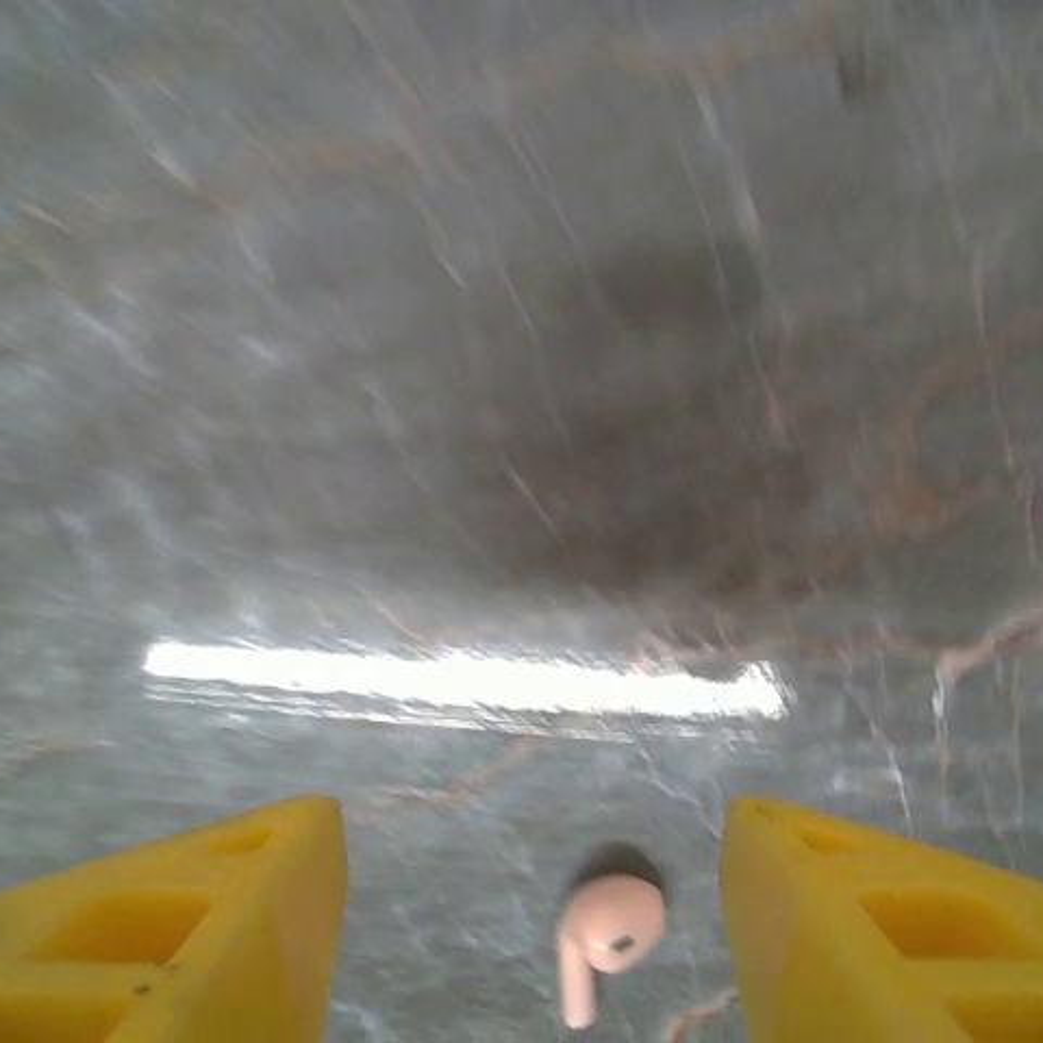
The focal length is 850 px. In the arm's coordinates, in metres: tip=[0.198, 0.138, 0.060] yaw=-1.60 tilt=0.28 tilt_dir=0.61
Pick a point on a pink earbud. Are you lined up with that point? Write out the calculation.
Pink earbud: pixel (611, 928)
Spot straight below the gripper: (584, 656)
Gap right in the image ≈ 0.006 m
Gap up in the image ≈ -0.049 m
Image right, in the arm's axes = (cos(yaw), sin(yaw)) = (cos(-1.60), sin(-1.60)) = (-0.029, -1.000)
Image up, in the arm's axes = (-sin(yaw), cos(yaw)) = (1.000, -0.029)
Move = gap right × image right + gap up × image up = 0.006 × (-0.029, -1.000) + (-0.049) × (1.000, -0.029) = (-0.049, -0.005) m
New position = tip + move = (0.198, 0.138) + (-0.049, -0.005) = (0.149, 0.133) m
Length of the move = √((-0.049)² + (-0.005)²) = 0.049 m
Lined up (within 0.02 m)? 0.049 ≥ 0.02, so no
